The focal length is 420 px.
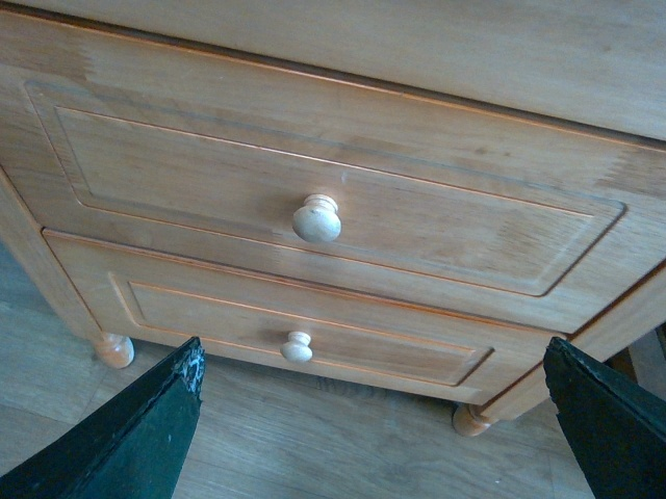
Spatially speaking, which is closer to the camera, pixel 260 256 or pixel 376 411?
pixel 260 256

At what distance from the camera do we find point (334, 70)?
16.5cm

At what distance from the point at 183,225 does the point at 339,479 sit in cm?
31.7

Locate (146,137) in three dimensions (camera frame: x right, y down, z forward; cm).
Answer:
(-9.2, -5.7, 20.1)

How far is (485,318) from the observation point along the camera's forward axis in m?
0.28

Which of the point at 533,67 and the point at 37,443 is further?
the point at 37,443

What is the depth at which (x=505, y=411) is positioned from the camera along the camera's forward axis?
394 mm

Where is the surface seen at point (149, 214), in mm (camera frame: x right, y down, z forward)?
(-110, -24, 246)

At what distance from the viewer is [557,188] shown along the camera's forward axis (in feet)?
0.62

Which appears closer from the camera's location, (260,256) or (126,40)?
(126,40)

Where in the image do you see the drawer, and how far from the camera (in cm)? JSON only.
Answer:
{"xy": [313, 199], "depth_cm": 21.3}

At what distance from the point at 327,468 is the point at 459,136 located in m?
0.37

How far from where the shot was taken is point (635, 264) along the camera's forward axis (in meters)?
0.22

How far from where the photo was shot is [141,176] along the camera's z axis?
222 millimetres

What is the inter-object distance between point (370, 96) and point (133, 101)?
108 millimetres

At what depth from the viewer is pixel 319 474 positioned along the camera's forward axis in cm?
42.2

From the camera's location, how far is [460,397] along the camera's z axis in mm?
385

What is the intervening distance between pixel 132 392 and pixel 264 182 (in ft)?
0.49
